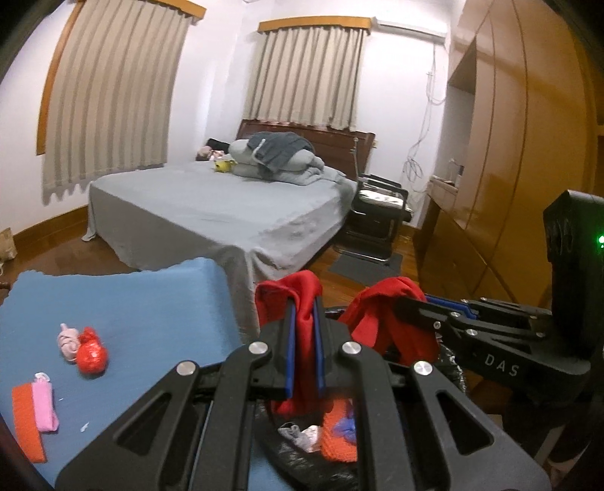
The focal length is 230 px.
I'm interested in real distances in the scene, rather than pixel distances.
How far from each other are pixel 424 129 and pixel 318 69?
4.515 ft

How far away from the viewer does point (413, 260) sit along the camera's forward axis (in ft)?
6.465

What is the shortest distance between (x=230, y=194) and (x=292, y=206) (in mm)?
355

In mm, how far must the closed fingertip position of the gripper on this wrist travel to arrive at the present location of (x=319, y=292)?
20

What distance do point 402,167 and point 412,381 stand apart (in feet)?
8.391

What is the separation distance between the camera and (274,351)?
0.262ft

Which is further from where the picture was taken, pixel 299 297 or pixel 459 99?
pixel 459 99

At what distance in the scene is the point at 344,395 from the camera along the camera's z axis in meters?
0.065

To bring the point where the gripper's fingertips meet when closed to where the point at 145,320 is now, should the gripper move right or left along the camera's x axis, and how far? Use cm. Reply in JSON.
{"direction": "left", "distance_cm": 25.8}

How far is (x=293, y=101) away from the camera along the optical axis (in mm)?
2368

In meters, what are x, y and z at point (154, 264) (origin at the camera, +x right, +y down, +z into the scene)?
(-0.750, 0.087, 0.988)

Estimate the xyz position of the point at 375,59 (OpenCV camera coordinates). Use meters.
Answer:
(0.805, -2.119, 1.885)

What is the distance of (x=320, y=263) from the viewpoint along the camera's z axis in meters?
1.637

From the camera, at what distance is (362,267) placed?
1657mm

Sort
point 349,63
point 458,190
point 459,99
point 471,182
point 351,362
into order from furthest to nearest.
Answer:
point 349,63
point 459,99
point 458,190
point 471,182
point 351,362

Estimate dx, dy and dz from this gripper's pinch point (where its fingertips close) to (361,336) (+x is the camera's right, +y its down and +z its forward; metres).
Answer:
(0.040, 0.027, 0.018)

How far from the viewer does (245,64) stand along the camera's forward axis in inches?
96.38

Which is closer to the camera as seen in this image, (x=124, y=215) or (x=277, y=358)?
(x=277, y=358)

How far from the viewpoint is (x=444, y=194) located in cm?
147.6

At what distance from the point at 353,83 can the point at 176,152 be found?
2291 mm

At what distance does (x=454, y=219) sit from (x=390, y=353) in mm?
1288

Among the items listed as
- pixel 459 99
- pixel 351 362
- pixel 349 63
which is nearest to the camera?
pixel 351 362

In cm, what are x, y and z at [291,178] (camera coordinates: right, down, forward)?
(-9.0, -51.4, 169.4)

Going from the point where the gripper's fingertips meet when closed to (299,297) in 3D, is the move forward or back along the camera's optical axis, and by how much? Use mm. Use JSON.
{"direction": "back", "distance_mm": 19}

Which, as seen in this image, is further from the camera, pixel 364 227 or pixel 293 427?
pixel 364 227

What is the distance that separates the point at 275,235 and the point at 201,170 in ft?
4.553

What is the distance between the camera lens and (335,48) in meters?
1.925
